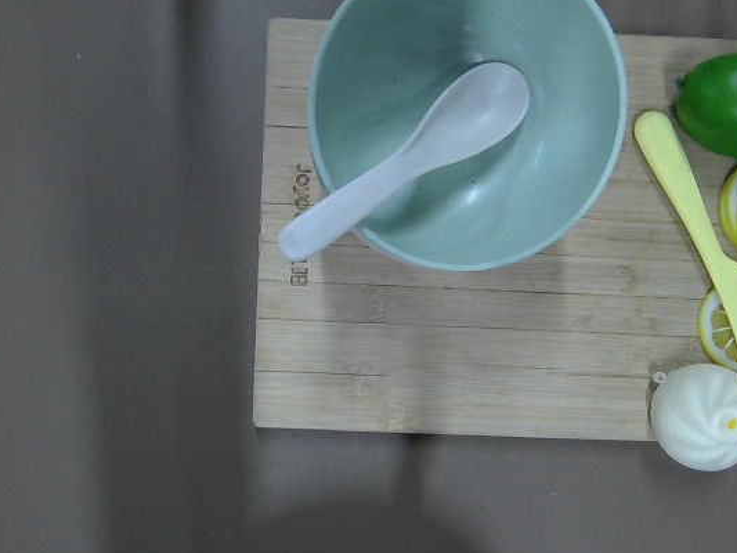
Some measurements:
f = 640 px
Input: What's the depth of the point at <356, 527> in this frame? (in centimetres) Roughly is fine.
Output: 38 centimeters.
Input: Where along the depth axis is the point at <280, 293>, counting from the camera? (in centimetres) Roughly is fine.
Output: 37 centimeters.
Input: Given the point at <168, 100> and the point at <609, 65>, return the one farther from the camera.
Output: The point at <168, 100>.
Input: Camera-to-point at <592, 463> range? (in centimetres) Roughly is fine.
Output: 39 centimeters.
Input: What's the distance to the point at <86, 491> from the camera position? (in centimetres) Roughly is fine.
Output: 38 centimeters.
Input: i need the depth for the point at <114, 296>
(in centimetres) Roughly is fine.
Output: 38 centimeters.
